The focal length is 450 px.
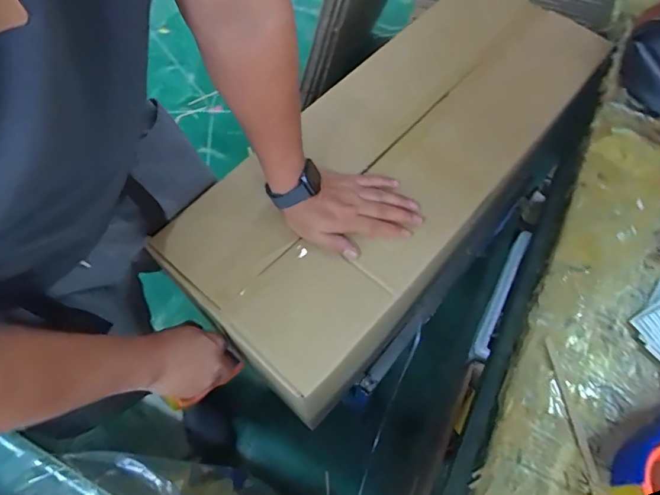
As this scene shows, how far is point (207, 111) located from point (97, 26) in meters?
1.525

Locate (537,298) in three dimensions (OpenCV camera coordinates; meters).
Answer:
(0.253, 0.062, 0.550)

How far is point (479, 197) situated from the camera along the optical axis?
59.8 cm

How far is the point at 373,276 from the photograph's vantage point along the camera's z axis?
0.583 metres

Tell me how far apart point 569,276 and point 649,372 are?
0.425 ft

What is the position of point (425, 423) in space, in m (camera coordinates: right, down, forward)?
(0.228, 0.420, 1.076)

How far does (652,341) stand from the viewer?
50.7 cm

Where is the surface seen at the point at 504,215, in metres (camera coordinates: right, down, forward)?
(0.452, -0.084, 1.172)

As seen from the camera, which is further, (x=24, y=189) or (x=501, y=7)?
(x=501, y=7)

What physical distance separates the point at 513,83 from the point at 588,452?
0.633 meters

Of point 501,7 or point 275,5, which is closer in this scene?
point 275,5

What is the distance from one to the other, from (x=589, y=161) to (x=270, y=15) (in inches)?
18.95

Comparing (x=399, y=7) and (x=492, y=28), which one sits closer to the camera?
(x=492, y=28)

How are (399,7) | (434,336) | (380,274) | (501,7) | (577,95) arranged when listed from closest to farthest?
1. (380,274)
2. (577,95)
3. (501,7)
4. (434,336)
5. (399,7)

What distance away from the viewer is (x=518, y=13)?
813mm

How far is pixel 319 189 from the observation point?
595 mm

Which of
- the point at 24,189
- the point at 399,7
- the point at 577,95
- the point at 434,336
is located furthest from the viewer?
the point at 399,7

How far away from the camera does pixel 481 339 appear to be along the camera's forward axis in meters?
1.100

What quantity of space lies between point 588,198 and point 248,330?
0.475 m

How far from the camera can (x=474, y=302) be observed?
4.072 feet

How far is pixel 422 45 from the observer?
961mm

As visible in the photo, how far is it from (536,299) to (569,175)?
0.244 m

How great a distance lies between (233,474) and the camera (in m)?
0.957
